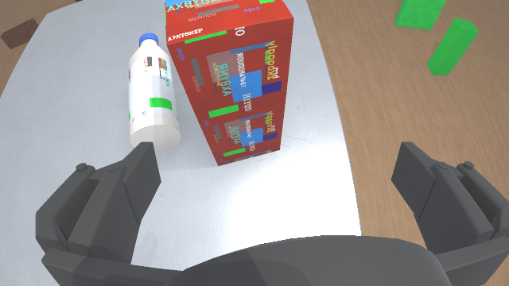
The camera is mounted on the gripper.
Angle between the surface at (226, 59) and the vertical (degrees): 0
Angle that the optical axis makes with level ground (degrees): 64
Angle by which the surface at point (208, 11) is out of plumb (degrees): 90
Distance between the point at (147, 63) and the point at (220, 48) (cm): 19.4
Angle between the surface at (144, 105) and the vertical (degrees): 90
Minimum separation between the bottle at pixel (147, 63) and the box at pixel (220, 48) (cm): 3.2
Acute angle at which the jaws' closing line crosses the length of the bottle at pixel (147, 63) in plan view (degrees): 73
